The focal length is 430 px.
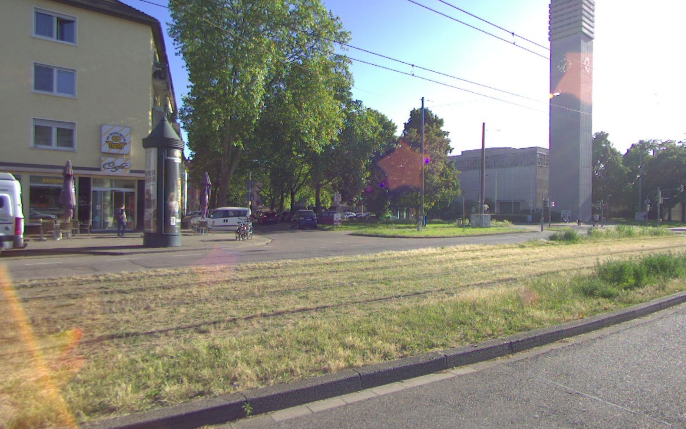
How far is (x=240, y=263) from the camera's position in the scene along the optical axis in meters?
9.87

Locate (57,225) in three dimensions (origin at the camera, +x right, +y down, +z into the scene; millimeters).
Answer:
(-13230, 483, 19517)

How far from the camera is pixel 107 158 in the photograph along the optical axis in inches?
957

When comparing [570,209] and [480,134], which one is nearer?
[480,134]

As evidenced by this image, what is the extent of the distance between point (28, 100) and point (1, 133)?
209 cm

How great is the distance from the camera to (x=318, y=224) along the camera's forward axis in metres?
36.7

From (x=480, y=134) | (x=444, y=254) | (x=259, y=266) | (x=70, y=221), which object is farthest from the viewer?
(x=480, y=134)

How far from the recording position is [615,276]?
8505 mm

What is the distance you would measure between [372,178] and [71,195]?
38513 millimetres

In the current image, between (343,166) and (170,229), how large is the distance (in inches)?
1254

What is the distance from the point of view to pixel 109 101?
965 inches

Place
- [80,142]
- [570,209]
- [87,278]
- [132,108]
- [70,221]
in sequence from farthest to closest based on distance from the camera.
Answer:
[570,209] → [132,108] → [80,142] → [70,221] → [87,278]

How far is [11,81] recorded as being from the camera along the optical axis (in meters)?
21.7

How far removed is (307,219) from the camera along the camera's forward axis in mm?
36876

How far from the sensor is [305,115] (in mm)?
32289

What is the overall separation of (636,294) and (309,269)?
573 cm

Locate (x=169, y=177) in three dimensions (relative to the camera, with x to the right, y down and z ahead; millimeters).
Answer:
(-7289, -1466, 17711)

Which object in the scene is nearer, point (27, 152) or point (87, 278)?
point (87, 278)

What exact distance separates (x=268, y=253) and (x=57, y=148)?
56.3 ft

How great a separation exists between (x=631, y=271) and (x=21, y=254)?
15890 millimetres

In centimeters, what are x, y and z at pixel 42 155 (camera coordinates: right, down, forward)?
(-1619, -305, 2259)

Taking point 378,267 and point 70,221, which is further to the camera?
point 70,221

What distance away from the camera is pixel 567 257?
12.2 meters
